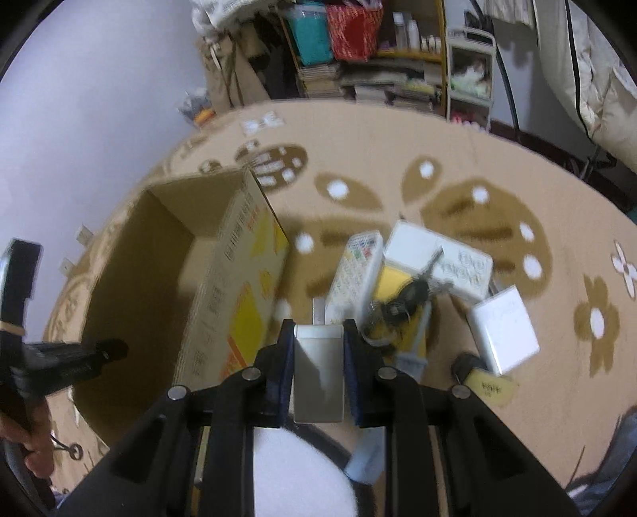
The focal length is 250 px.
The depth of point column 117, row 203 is 96 cm.
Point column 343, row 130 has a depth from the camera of 36 cm.
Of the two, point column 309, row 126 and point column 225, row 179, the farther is point column 309, row 126.
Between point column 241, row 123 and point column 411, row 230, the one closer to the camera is point column 411, row 230.
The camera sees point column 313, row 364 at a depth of 11 cm.
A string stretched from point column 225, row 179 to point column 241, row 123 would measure 39 cm.
